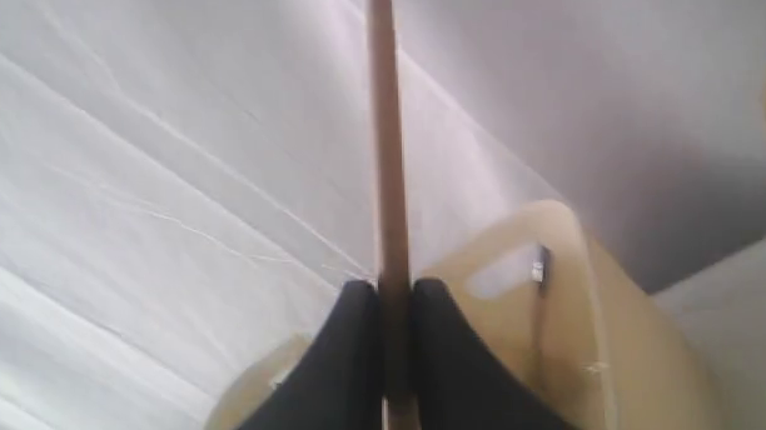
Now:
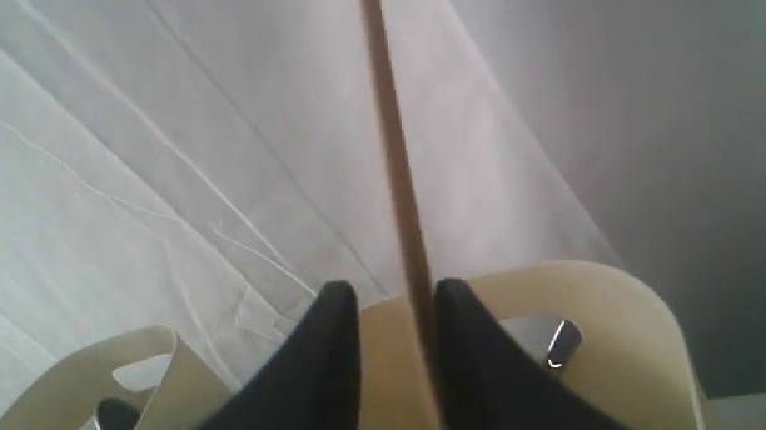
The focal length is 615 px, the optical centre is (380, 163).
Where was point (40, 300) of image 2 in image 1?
[195, 350]
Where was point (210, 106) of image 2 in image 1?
[303, 173]
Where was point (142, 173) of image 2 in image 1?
[263, 229]
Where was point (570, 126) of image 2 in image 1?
[526, 134]
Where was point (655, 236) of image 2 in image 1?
[602, 192]
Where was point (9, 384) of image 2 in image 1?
out of view
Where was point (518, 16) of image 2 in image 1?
[477, 77]
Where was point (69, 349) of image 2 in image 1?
[218, 388]
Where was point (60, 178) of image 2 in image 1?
[207, 246]
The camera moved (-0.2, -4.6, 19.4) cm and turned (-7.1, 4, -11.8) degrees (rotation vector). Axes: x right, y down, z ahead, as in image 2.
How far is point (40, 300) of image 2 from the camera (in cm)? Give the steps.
Match in image 1: (195, 350)
Lens distortion: small
Without the rotation = (195, 350) rotated by (7.1, -4, 11.8) degrees = (126, 228)
Disparity in x = 126 - 40 = 86 px
Pixels from centre = 126 - 380 = -254 px
Depth = (focal length * move right - pixels from centre * move ahead) / disparity = (615 * (-0.2) - (-254) * 19.4) / 86 = (-123 - (-4927.6)) / 86 = 4804.6 / 86 = 55.9 cm
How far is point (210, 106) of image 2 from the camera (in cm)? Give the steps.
Match in image 1: (303, 173)
Lens distortion: small
Without the rotation = (303, 173) rotated by (7.1, -4, 11.8) degrees = (266, 76)
Disparity in x = 266 - 210 = 56 px
Pixels from centre = 266 - 380 = -114 px
Depth = (focal length * move right - pixels from centre * move ahead) / disparity = (615 * (-0.2) - (-114) * 19.4) / 56 = (-123 - (-2211.6)) / 56 = 2088.6 / 56 = 37.3 cm
